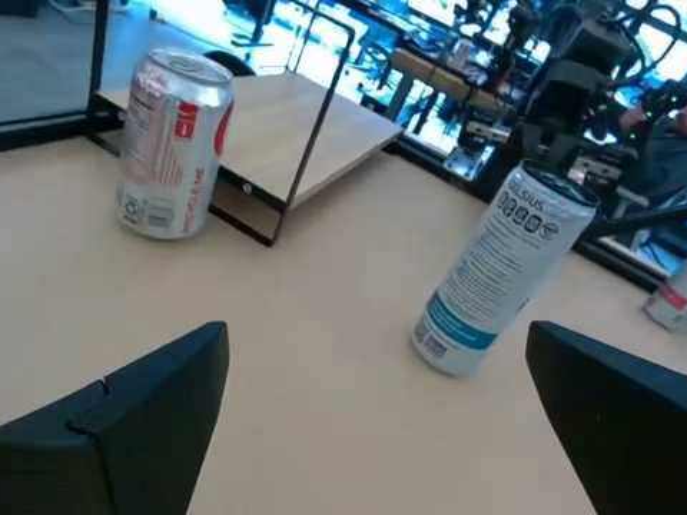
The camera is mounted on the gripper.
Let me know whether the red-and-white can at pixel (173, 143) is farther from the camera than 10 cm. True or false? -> true
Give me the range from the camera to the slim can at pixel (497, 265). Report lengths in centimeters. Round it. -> ~32 cm
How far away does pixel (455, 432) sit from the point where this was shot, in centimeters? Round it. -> ~33 cm
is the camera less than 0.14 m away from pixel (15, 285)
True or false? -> false
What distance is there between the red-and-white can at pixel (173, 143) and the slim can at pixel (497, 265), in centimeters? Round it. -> ~24 cm
